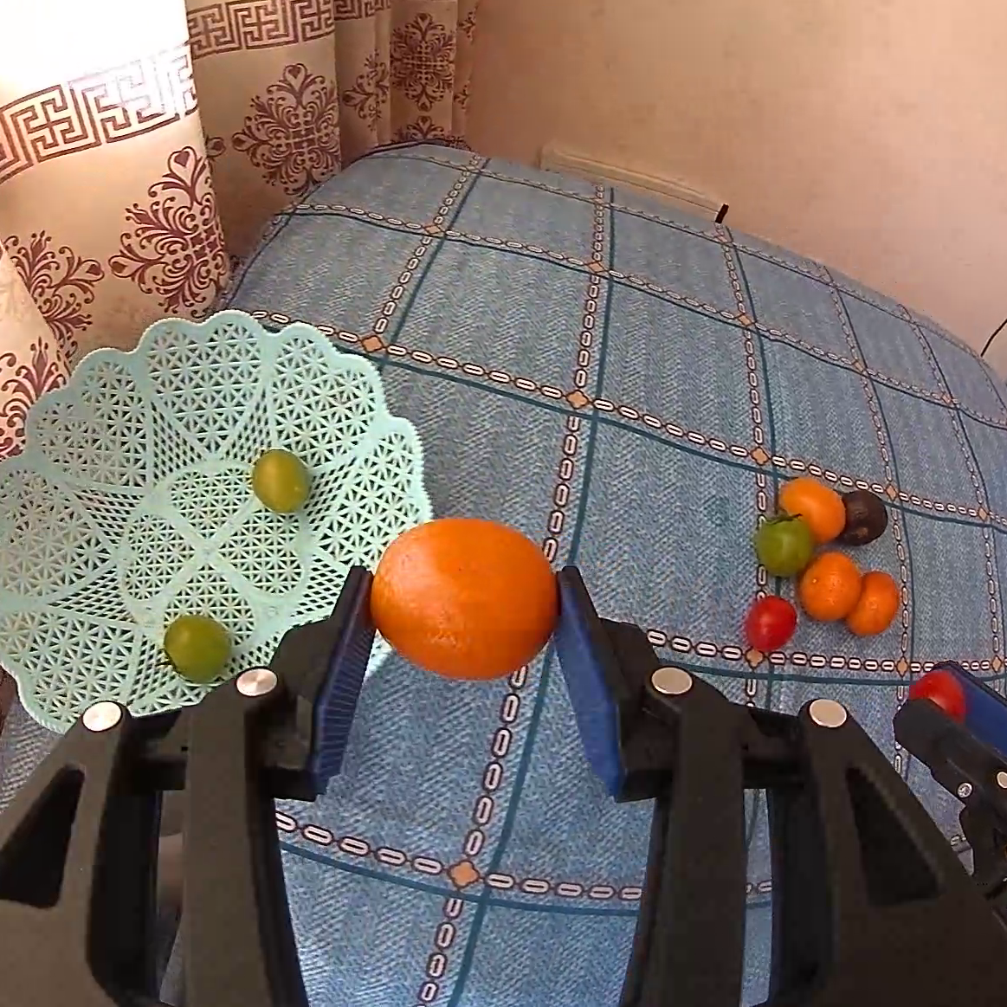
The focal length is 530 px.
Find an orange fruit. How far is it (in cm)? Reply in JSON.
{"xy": [463, 594], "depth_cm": 10.5}
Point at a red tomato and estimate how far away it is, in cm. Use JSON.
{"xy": [771, 622], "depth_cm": 22.6}
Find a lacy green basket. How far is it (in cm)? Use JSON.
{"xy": [126, 520], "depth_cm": 24.1}
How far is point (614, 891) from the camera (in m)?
0.170
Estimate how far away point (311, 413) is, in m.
0.262
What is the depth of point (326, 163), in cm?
44.9
